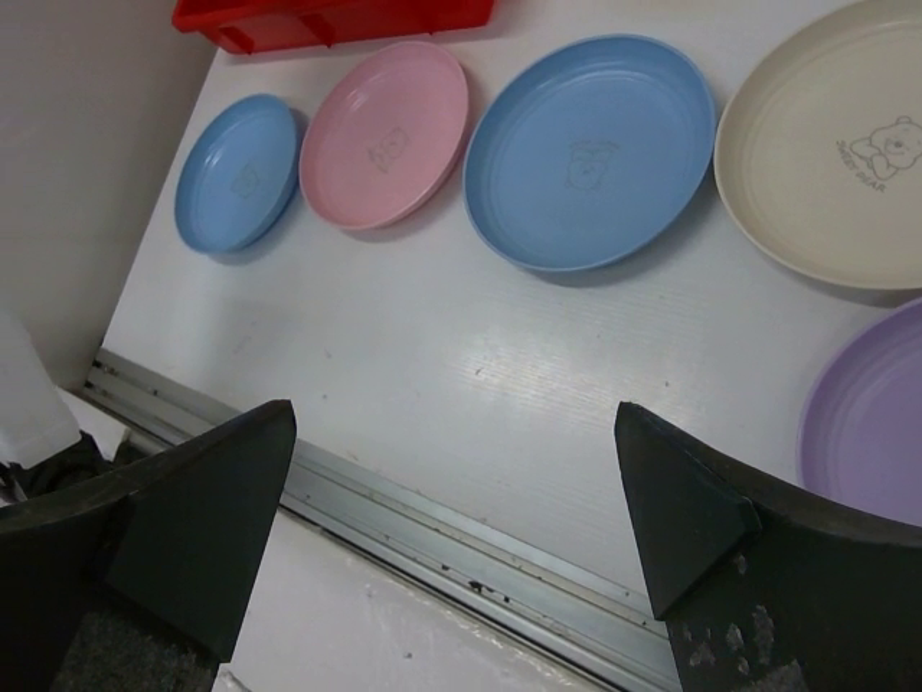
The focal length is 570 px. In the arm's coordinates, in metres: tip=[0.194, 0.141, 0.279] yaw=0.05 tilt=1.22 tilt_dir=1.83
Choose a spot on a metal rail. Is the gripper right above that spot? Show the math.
Metal rail: pixel (432, 534)
Going straight down, the gripper lands at: (663, 473)
Offset right in the picture ≈ -0.182 m
Offset up in the picture ≈ -0.043 m
Picture right, in the arm's axes = (cos(yaw), sin(yaw)) = (cos(0.05), sin(0.05)) = (0.999, 0.050)
Picture up, in the arm's axes = (-sin(yaw), cos(yaw)) = (-0.050, 0.999)
Move = offset right × picture right + offset up × picture up = -0.182 × (0.999, 0.050) + (-0.043) × (-0.050, 0.999) = (-0.180, -0.052) m
Target = tip + move = (0.194, 0.141) + (-0.180, -0.052) = (0.014, 0.089) m
Length of the move = √((-0.180)² + (-0.052)²) = 0.187 m
Lined up (within 0.02 m)? 0.187 ≥ 0.02, so no
